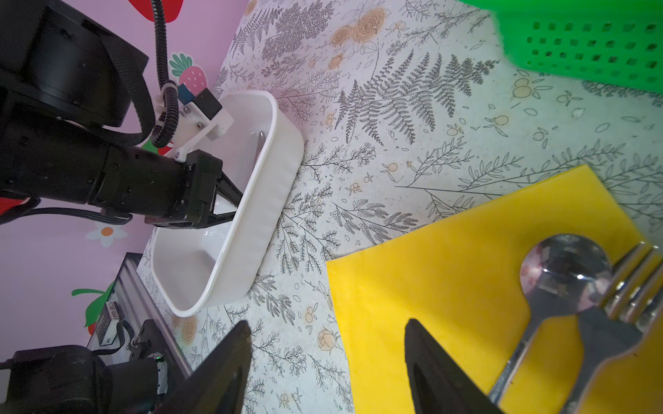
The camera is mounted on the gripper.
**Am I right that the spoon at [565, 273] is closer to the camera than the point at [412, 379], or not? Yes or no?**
No.

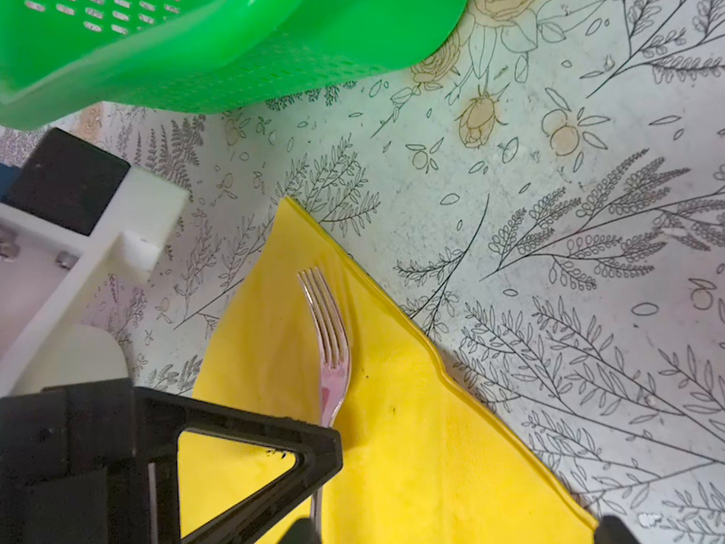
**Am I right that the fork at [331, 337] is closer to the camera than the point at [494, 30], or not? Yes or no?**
No.

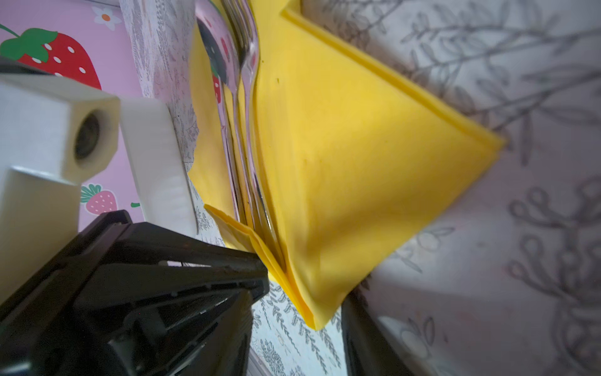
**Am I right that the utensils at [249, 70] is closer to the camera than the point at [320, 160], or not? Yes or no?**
No.

